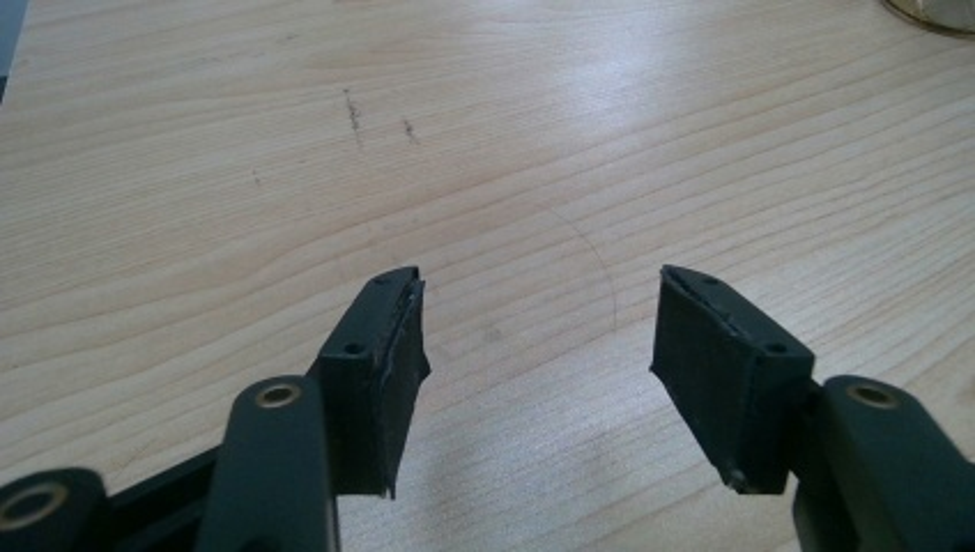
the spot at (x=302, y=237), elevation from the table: 0.0 cm
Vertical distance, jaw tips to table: 4.0 cm
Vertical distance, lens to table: 13.9 cm
